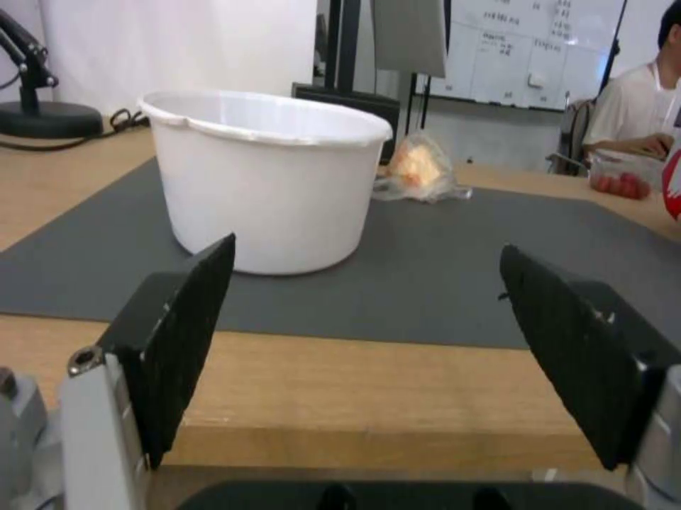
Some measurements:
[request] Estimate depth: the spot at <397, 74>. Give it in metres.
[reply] Around 2.937 m
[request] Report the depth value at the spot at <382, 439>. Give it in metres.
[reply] Around 0.189 m
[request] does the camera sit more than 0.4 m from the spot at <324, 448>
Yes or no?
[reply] No
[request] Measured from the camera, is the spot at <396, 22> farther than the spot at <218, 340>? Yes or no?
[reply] Yes
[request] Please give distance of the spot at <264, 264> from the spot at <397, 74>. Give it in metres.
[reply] Around 2.960 m
